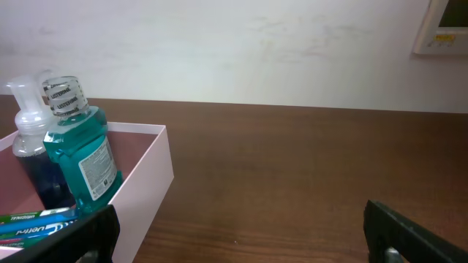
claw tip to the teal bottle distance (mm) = 216
